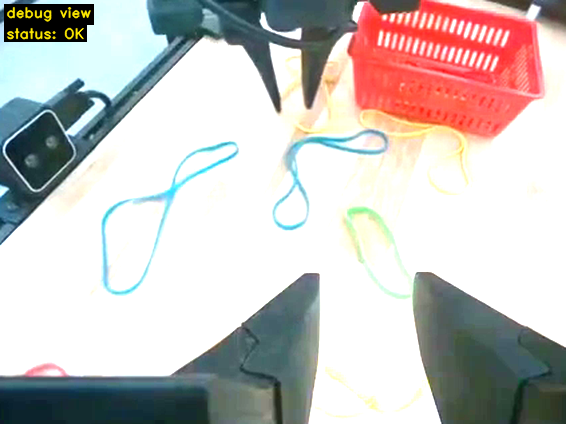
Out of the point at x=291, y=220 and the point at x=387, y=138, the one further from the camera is the point at x=387, y=138.
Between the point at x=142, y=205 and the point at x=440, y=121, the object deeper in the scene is the point at x=440, y=121.
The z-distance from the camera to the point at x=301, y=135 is 35 cm.
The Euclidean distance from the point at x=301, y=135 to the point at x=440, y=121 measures 12 cm.
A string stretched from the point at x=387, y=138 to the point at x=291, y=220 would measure 12 cm.
